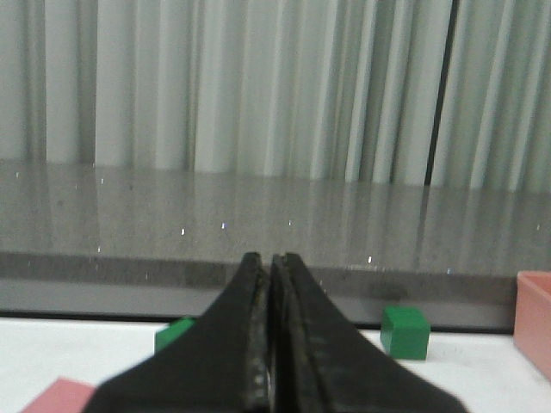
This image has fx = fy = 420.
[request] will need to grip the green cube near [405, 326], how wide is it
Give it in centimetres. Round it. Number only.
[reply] 6
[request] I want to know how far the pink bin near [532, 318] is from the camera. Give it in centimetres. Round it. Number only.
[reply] 56
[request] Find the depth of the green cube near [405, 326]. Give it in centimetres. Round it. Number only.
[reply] 54
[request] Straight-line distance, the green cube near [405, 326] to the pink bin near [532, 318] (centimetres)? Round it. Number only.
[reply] 17
